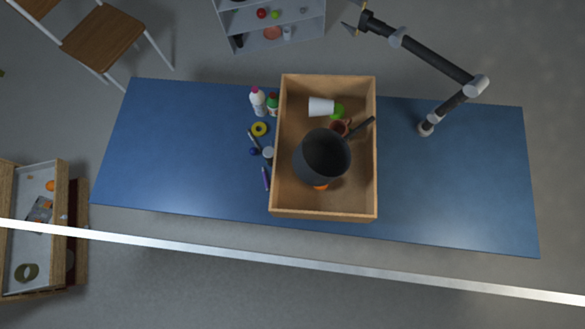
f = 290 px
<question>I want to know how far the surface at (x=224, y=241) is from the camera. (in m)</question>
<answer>Roughly 1.89 metres.</answer>
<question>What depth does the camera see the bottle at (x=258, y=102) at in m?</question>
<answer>Roughly 1.27 metres.</answer>
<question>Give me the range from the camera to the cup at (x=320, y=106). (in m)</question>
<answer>Roughly 1.24 metres.</answer>
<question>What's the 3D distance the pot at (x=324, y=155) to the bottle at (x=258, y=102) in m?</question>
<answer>Roughly 0.38 metres.</answer>
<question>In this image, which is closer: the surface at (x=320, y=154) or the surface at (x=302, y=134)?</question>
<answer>The surface at (x=320, y=154).</answer>
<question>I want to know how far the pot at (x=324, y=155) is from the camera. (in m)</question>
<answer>Roughly 1.18 metres.</answer>
